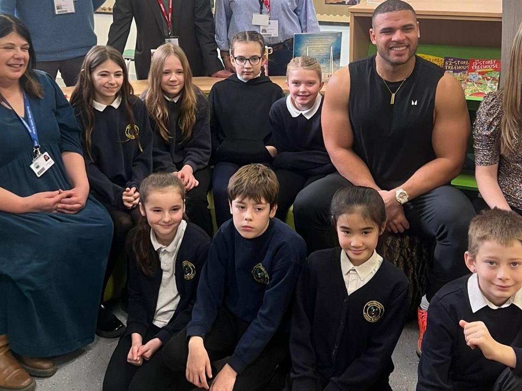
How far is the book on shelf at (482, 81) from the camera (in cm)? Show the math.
Opposite edges: (480, 59), (480, 98)
Actual size ≈ 18.0 cm
Size in pixels = 98 - 59 = 39 px
Focal length ≈ 680 px
Depth = focal length * actual size / size in pixels = 680 * 18.0 / 39 = 313.8 cm
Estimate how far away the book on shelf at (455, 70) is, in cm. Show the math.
Opposite edges: (464, 58), (464, 89)
Actual size ≈ 14.7 cm
Size in pixels = 89 - 58 = 31 px
Depth = focal length * actual size / size in pixels = 680 * 14.7 / 31 = 322.5 cm
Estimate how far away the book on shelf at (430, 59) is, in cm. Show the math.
Opposite edges: (417, 53), (443, 65)
Actual size ≈ 13.9 cm
Size in pixels = sqrt((443 - 417)^2 + (65 - 53)^2) = 29 px
Depth = focal length * actual size / size in pixels = 680 * 13.9 / 29 = 325.9 cm
